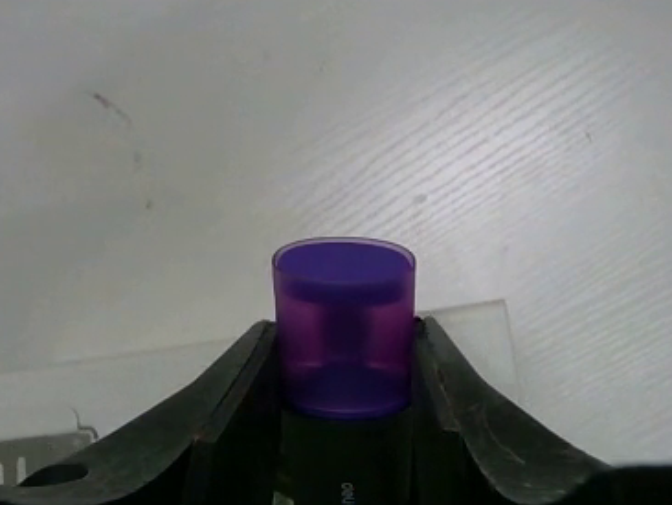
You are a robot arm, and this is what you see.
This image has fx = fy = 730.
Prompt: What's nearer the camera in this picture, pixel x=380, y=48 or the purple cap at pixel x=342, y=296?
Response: Closer: the purple cap at pixel x=342, y=296

